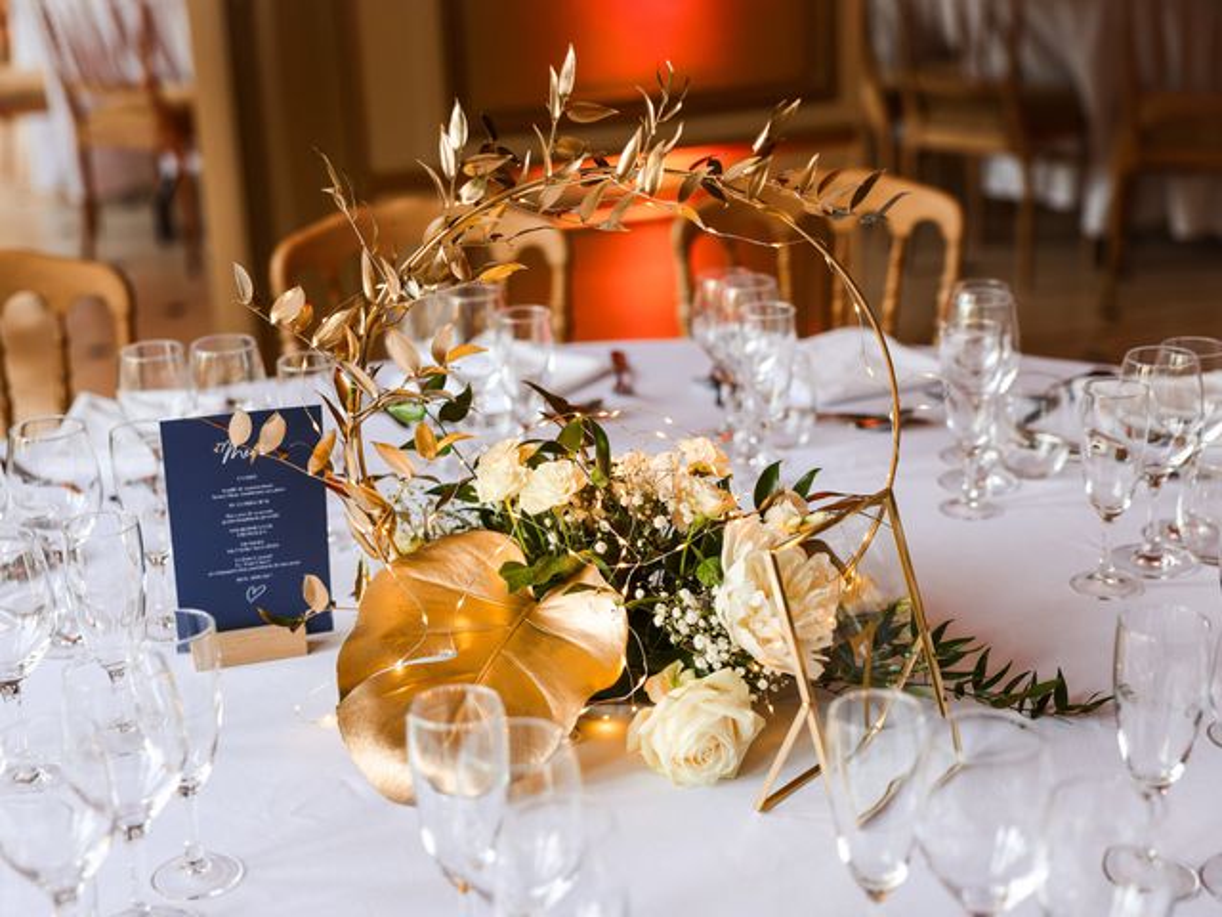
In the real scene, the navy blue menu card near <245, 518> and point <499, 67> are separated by 2.1 meters, point to point.
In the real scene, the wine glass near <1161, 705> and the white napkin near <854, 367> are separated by 1.0 meters, point to point.
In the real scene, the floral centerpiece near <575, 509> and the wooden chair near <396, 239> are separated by 1.5 meters, point to point.
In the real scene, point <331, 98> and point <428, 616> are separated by 2.2 meters, point to point.
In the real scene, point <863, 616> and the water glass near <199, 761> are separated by 0.5 meters, point to point.
